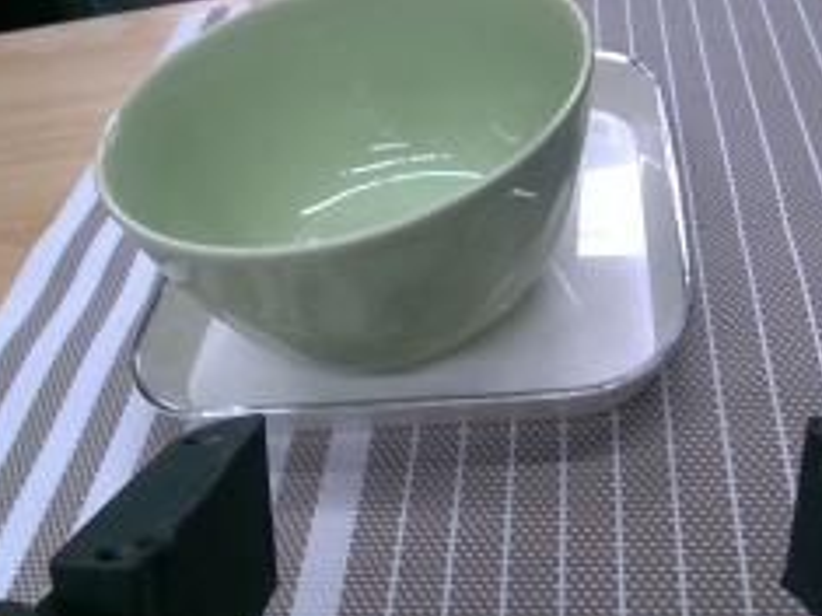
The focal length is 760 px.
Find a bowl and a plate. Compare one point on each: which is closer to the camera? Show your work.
Bowl: pixel (355, 169), depth: about 24.4 cm
Plate: pixel (606, 313), depth: about 20.9 cm
Comparison: 20.9 < 24.4
Closer: plate
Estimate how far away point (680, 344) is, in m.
0.20
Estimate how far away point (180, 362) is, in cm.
22.1
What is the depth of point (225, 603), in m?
0.08
